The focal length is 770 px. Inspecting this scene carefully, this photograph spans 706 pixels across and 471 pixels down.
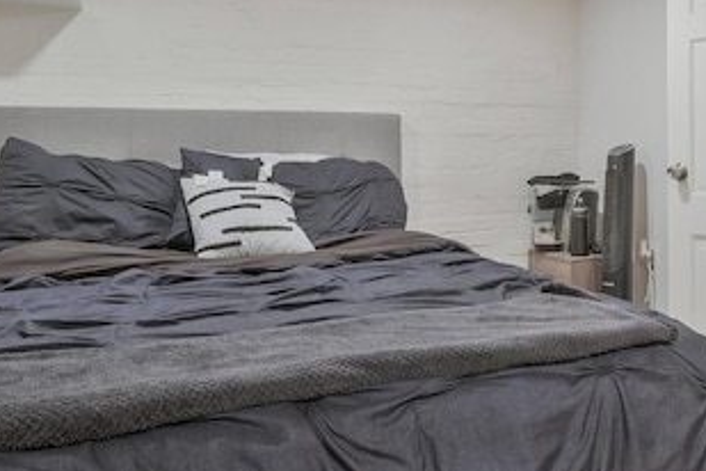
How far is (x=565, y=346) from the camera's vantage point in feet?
5.07

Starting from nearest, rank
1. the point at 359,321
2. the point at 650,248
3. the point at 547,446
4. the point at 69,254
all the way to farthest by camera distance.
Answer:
the point at 547,446 → the point at 359,321 → the point at 69,254 → the point at 650,248

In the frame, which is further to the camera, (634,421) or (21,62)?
(21,62)

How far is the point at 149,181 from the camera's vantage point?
3273mm

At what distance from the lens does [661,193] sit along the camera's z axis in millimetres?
3779

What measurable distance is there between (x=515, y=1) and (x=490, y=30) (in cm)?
24

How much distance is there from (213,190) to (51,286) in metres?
0.80

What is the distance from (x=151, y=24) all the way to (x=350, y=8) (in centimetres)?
95

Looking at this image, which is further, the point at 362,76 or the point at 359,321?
the point at 362,76

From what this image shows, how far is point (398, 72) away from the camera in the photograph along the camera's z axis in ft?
13.3

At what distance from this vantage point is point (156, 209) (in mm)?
3203

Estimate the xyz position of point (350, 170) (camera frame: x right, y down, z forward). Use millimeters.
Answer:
(1, -295, 3500)

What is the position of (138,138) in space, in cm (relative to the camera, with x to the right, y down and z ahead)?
(-91, -44, 360)

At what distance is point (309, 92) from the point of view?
12.9 ft

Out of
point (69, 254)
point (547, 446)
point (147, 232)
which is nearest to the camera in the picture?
point (547, 446)

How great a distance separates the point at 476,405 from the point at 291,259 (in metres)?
1.34

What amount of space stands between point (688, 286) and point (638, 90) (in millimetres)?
1176

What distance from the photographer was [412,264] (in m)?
2.58

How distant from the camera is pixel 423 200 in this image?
13.7 feet

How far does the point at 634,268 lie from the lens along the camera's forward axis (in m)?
3.88

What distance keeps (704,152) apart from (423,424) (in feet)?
7.66

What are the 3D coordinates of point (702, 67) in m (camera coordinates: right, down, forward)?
(1.51, -0.72, 3.11)

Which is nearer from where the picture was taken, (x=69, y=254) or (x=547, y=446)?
(x=547, y=446)
